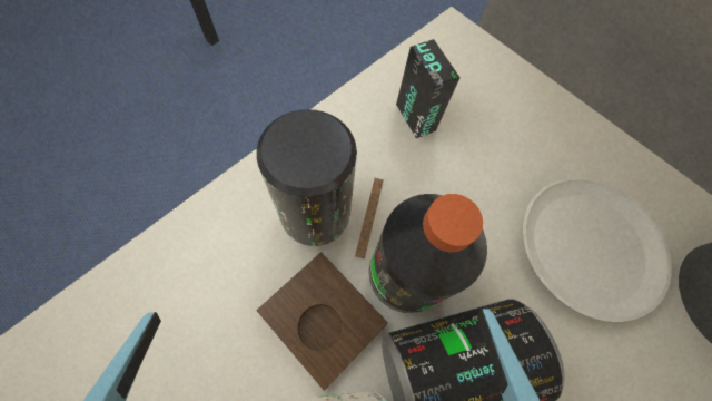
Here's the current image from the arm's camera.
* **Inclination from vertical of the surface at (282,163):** 90°
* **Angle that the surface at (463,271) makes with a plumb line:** 37°
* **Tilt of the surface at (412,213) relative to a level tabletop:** 53°
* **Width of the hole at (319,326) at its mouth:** 36 mm
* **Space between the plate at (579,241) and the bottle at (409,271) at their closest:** 75 mm
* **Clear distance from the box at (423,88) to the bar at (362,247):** 62 mm
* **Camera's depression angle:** 67°
